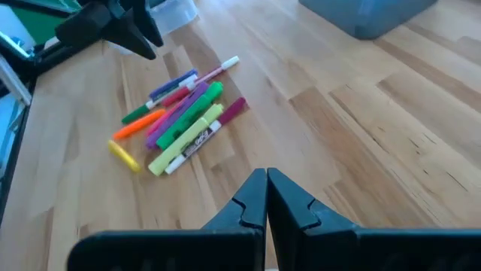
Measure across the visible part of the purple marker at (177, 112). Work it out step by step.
Real size ≈ 12.0 cm
Edge pixels: (148, 147), (204, 82)
Size in pixels = √((204 − 148)² + (147 − 82)²) = 86 px
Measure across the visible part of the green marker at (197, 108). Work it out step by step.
Real size ≈ 12.1 cm
Edge pixels: (160, 147), (221, 83)
Size in pixels = √((221 − 160)² + (147 − 83)²) = 88 px
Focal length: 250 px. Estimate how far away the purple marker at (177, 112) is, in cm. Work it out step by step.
Distance = focal length × real size ÷ size in pixels = 250 × 12.0 ÷ 86 = 34.9 cm
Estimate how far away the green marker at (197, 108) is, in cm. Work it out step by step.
Distance = focal length × real size ÷ size in pixels = 250 × 12.1 ÷ 88 = 34.4 cm
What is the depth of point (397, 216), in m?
0.20
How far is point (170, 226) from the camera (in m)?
0.27
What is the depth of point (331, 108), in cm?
28.1
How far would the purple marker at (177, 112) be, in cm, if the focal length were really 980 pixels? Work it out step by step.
Distance = focal length × real size ÷ size in pixels = 980 × 12.0 ÷ 86 = 136.7 cm
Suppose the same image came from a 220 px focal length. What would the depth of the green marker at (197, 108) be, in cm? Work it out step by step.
Distance = focal length × real size ÷ size in pixels = 220 × 12.1 ÷ 88 = 30.2 cm
